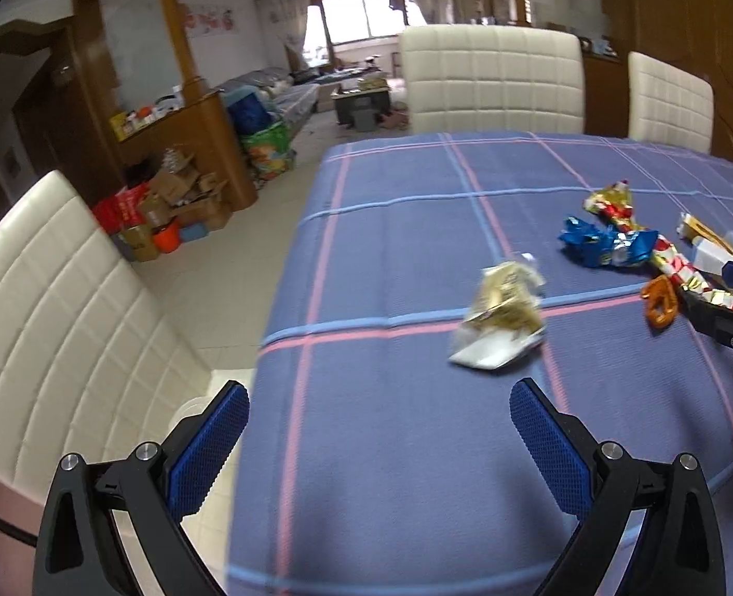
1. How far is the gold wrapper at (499, 317) located from the point at (297, 506), in centimeters? A rough figure will do.
Somewhere around 16 cm.
2. How far away from the viewer does the gold wrapper at (499, 317) sit, in centimeters? A rough figure will do.
That's 17 cm.
3. What is the distance between the camera and the point at (140, 212), in centimeters? A rough figure will do.
Estimated at 175 cm.
4. Which is nearer in depth, the point at (547, 267) or the point at (420, 486)?
Going with the point at (420, 486).
5. The point at (351, 197) or the point at (421, 454), farther from camera?
The point at (351, 197) is the more distant one.
6. Identify whichever of the point at (423, 179) and the point at (297, 506) lies farther from the camera.
Looks like the point at (423, 179).
7. Any idea how far the point at (351, 197) is from the point at (420, 486), in centimeters? A rough figure will do.
roughly 30 cm
8. Tell me the distance between the point at (140, 212) and the point at (421, 454). In centimeters, please. A rough figure will do.
Close to 234 cm.
